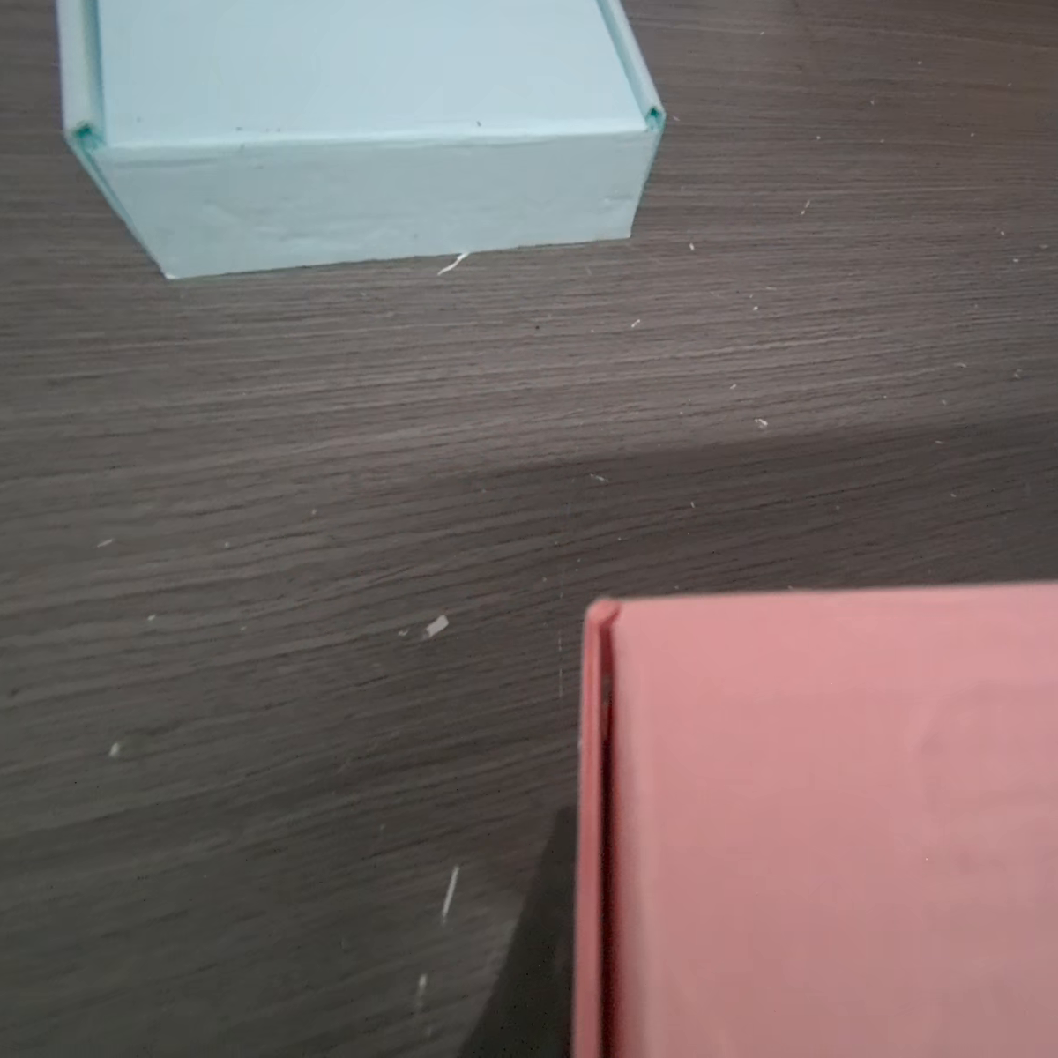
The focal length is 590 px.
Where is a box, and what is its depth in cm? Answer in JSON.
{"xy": [280, 134], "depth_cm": 15.0}
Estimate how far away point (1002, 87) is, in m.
0.306
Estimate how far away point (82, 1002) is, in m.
0.118
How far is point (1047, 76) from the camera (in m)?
0.320
